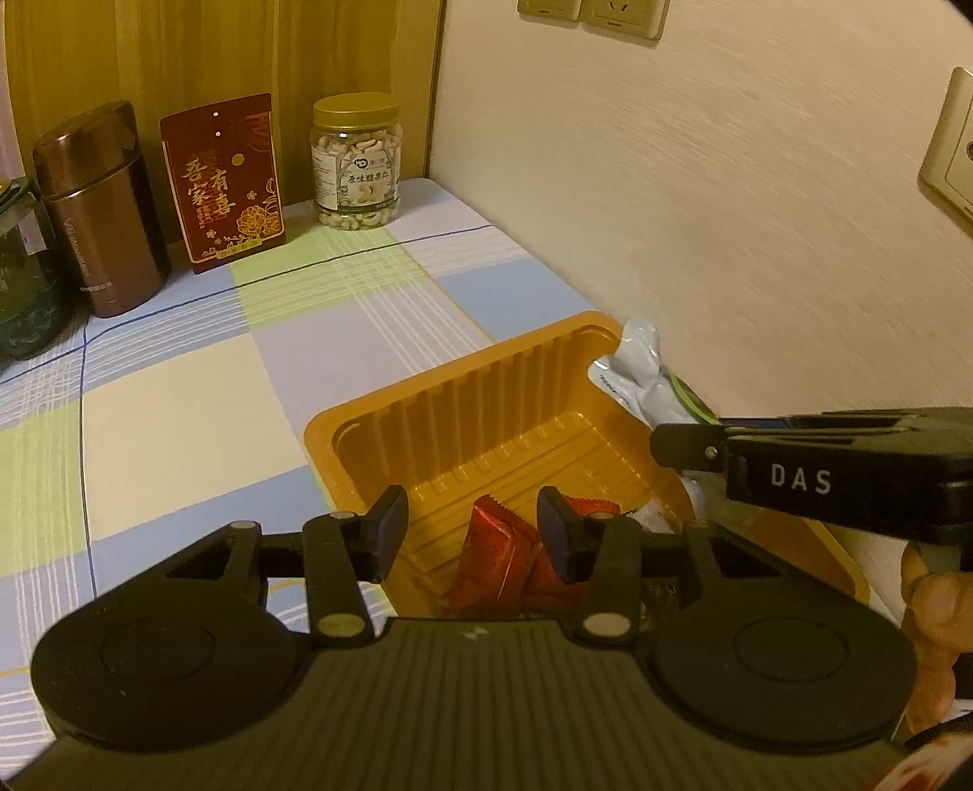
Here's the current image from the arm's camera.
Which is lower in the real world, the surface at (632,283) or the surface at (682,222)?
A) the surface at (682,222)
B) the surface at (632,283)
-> B
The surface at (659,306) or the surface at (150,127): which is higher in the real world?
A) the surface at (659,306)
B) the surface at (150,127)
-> B
